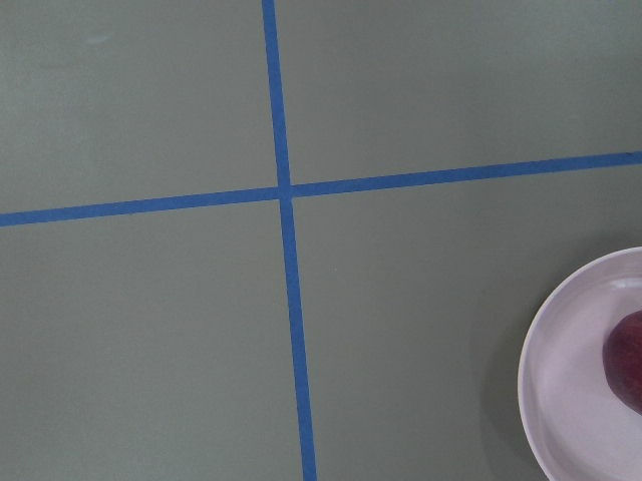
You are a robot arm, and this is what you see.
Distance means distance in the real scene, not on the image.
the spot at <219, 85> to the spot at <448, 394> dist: 298 millimeters
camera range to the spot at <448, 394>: 348 millimeters
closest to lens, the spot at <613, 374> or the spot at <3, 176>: the spot at <613, 374>
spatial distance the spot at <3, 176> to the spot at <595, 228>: 465 millimeters
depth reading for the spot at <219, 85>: 371 millimeters
